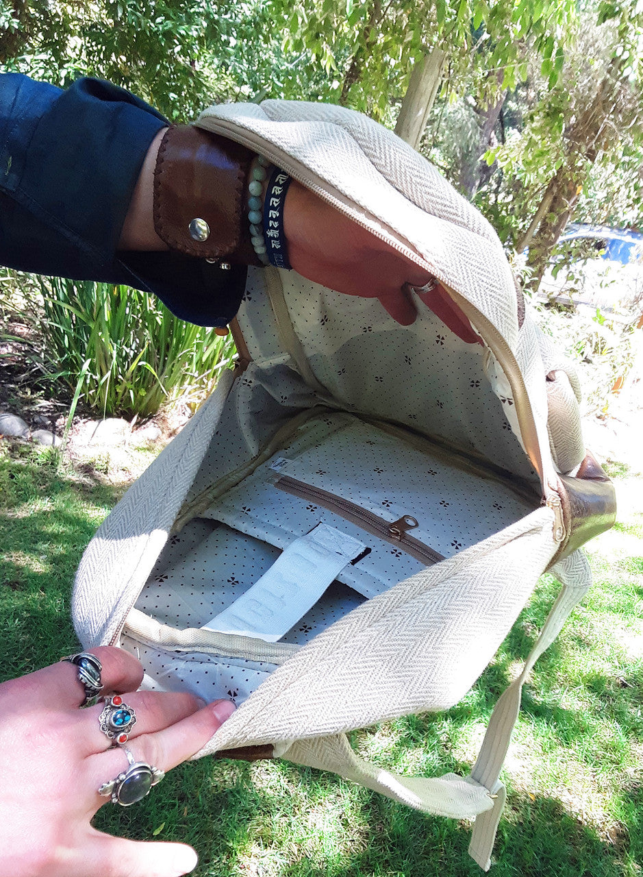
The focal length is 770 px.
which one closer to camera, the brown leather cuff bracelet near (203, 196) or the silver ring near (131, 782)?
the silver ring
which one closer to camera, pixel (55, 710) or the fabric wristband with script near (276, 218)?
pixel (55, 710)
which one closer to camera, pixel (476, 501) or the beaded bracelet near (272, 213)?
the beaded bracelet near (272, 213)
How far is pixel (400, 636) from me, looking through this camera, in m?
approximately 0.346 m
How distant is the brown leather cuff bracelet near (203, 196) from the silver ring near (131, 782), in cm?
approximately 26.7 cm
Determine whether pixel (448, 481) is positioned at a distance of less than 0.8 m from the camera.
yes
